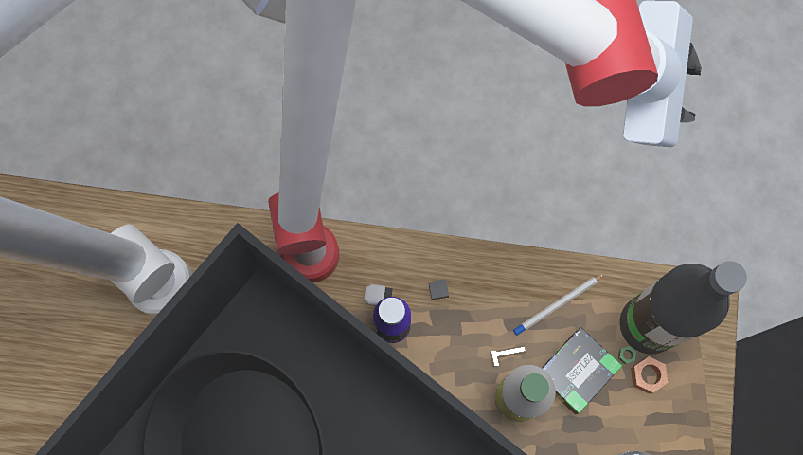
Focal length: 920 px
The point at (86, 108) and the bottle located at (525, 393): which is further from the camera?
the point at (86, 108)
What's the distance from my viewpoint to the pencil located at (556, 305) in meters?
~1.166 metres
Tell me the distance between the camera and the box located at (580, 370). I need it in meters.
~1.126 metres
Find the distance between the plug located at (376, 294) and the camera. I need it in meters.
~1.164 metres
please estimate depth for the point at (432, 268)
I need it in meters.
~1.189 metres
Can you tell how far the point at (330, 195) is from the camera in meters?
~2.142 metres
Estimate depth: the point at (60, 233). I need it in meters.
~0.827 metres
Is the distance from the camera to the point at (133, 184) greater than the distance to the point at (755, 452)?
yes
